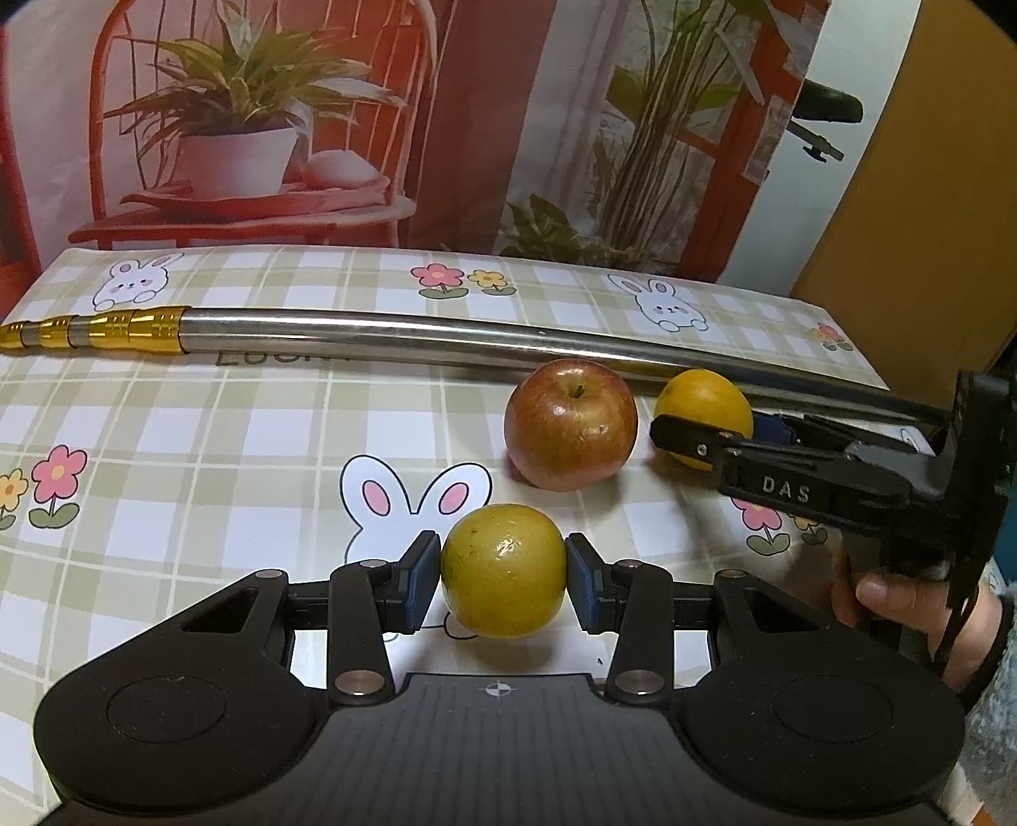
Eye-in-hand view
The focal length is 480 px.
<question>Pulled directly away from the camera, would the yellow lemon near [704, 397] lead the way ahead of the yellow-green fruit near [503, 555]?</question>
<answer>yes</answer>
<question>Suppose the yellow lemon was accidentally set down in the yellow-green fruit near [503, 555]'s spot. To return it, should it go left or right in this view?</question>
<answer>right</answer>
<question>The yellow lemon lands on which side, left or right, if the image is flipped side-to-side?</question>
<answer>left</answer>
